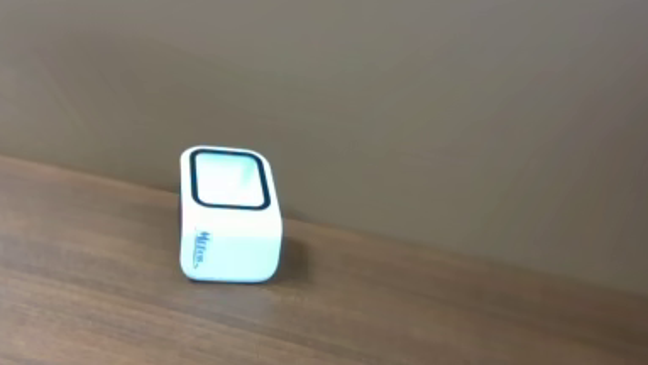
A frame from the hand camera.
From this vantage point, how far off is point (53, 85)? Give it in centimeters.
62
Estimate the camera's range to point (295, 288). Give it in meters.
0.49
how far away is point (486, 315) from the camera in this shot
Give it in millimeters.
519
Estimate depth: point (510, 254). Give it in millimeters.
629
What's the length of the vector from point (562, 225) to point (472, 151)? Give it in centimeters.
13
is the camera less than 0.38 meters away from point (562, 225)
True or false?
false
